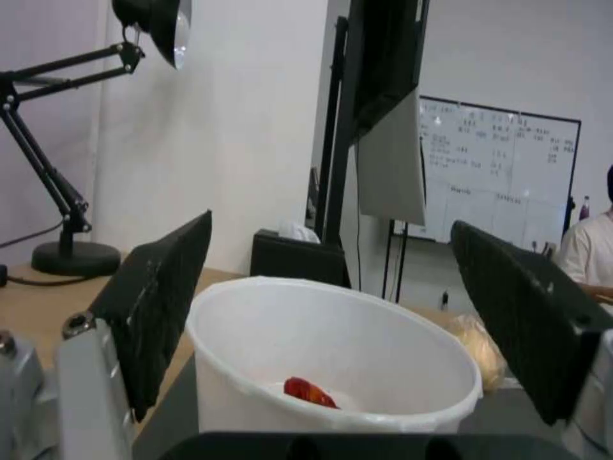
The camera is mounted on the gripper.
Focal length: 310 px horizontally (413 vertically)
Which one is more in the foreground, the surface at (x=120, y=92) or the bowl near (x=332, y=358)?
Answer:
bowl near (x=332, y=358)
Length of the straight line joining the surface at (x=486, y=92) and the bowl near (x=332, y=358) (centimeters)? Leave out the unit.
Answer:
307.5
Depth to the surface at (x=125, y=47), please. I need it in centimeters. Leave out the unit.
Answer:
59.9
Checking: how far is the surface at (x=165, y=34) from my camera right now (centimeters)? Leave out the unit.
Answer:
58.6
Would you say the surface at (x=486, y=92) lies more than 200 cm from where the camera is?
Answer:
yep
